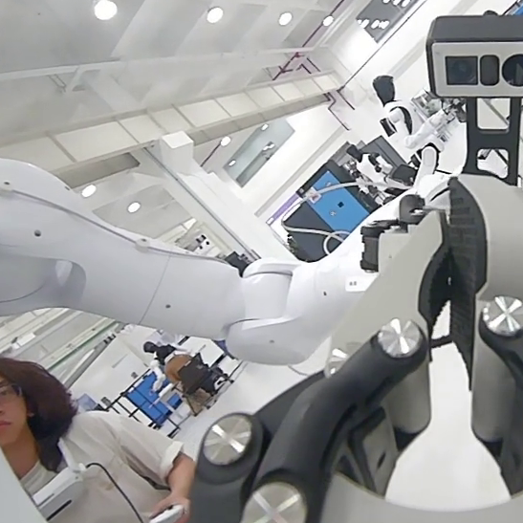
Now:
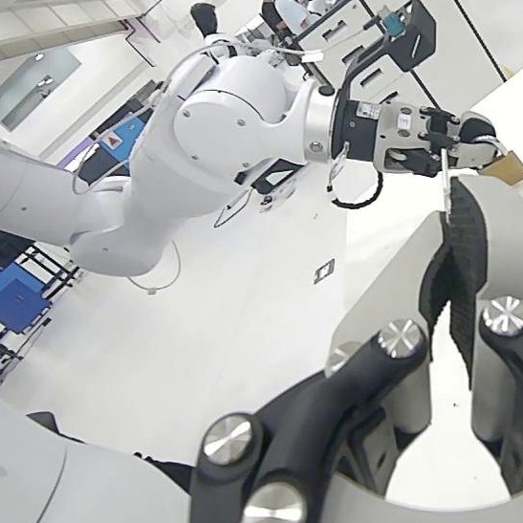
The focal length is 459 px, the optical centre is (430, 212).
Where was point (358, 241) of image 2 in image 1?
hidden
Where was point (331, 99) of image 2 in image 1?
hidden
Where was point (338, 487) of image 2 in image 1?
on the gripper
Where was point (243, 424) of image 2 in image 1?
on the gripper
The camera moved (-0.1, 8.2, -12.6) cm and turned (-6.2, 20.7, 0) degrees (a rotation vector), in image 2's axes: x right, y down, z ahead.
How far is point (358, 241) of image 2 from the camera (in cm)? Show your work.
Same point in image 1: hidden, so can't triangulate
Estimated depth ≈ 64.0 cm
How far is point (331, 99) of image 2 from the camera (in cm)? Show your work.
Same point in image 1: hidden, so can't triangulate
Estimated depth ≈ 41.7 cm
